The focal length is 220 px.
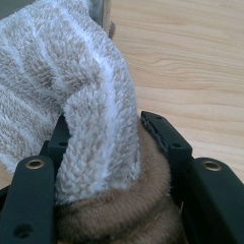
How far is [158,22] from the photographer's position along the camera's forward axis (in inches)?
9.96

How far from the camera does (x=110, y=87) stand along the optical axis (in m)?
0.080

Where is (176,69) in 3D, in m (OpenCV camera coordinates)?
(0.049, -0.048, 0.209)

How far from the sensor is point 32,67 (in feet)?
0.284

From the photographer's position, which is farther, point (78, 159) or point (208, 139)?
point (208, 139)

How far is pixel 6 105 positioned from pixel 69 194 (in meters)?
0.052

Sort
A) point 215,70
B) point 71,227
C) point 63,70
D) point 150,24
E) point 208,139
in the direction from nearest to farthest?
point 71,227 → point 63,70 → point 208,139 → point 215,70 → point 150,24

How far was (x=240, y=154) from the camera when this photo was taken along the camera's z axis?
0.540 feet

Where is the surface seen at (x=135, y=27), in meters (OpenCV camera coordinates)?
(0.014, -0.104, 0.244)

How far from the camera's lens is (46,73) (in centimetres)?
8.6

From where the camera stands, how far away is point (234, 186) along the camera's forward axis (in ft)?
0.219

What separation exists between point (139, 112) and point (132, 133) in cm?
9.4

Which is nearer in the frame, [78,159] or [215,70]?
[78,159]

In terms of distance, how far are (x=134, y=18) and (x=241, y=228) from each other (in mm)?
245

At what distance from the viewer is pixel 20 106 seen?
9.3cm

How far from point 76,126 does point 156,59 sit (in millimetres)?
156

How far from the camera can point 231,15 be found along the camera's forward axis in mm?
279
